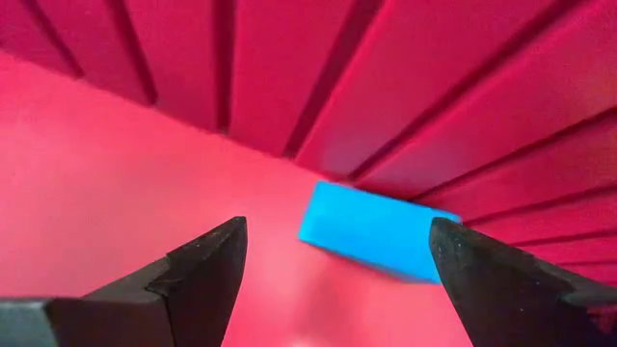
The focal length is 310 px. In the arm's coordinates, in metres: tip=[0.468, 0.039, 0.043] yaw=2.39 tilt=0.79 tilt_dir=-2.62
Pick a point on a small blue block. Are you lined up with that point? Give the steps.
Small blue block: at (369, 226)
Spot straight below the gripper: (311, 247)
Gap right in the picture ≈ 0.023 m
Gap up in the picture ≈ 0.008 m
Picture right, in the arm's axes = (cos(yaw), sin(yaw)) = (cos(2.39), sin(2.39)) = (-0.731, 0.683)
Picture up, in the arm's axes = (-sin(yaw), cos(yaw)) = (-0.683, -0.731)
Move = gap right · picture right + gap up · picture up = 0.023 · (-0.731, 0.683) + 0.008 · (-0.683, -0.731) = (-0.022, 0.010) m
Target = tip + move = (0.468, 0.039) + (-0.022, 0.010) = (0.446, 0.049) m
Length of the move = √((-0.022)² + 0.010²) = 0.024 m
Lined up (within 0.02 m)? 0.024 ≥ 0.02, so no
